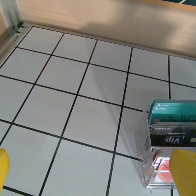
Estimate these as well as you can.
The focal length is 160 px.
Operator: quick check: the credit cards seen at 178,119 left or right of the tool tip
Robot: right
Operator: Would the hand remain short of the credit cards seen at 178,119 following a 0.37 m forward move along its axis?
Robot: no
